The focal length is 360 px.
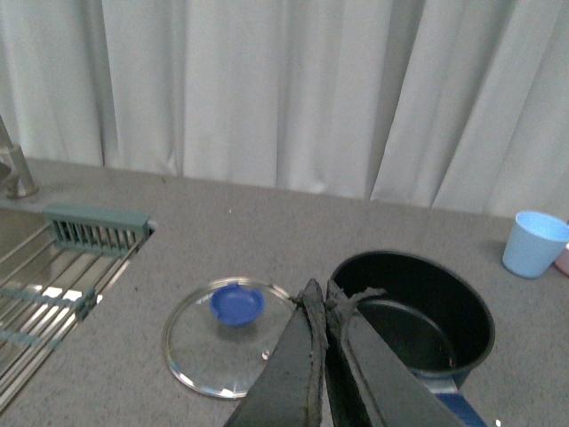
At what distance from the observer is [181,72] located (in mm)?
646

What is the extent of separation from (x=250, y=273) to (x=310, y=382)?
18.18 inches

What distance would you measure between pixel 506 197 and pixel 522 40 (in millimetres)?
285

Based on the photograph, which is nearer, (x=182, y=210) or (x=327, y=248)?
(x=327, y=248)

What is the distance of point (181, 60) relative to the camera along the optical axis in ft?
2.087

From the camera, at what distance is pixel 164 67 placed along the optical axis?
651 millimetres

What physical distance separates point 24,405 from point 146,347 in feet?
0.385

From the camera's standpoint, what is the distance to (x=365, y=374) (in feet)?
0.213

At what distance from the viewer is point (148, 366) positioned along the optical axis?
1.251 feet

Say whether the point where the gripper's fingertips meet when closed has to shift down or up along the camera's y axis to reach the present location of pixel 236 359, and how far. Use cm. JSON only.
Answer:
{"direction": "down", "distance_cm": 13.7}

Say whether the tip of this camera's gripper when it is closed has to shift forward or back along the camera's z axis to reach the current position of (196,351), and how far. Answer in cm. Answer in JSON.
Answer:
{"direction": "forward", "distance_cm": 29.7}

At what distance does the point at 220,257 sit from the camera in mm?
544

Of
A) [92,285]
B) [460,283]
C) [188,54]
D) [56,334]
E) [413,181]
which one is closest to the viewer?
[460,283]

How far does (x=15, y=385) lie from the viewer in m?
0.371

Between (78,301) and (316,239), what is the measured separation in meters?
0.363

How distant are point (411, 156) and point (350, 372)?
64.1cm

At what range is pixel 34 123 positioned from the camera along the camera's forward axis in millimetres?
748

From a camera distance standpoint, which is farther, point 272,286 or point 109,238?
point 109,238

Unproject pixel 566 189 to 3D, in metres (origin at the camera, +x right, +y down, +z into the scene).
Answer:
(0.525, -0.054, 0.653)

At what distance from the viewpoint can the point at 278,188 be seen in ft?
2.444

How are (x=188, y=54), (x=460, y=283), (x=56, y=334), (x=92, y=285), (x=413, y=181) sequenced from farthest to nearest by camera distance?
(x=413, y=181)
(x=188, y=54)
(x=92, y=285)
(x=56, y=334)
(x=460, y=283)

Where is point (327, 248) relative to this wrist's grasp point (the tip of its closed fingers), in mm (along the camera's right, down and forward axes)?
(61, 30, 478)

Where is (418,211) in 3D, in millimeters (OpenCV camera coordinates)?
(264, -16, 697)

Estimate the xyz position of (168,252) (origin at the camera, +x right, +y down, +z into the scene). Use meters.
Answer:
(-0.179, 0.051, 0.549)

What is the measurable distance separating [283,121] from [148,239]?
0.326 metres

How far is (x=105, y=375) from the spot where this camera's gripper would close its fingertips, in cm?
36.4

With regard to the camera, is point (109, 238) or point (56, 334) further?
point (109, 238)
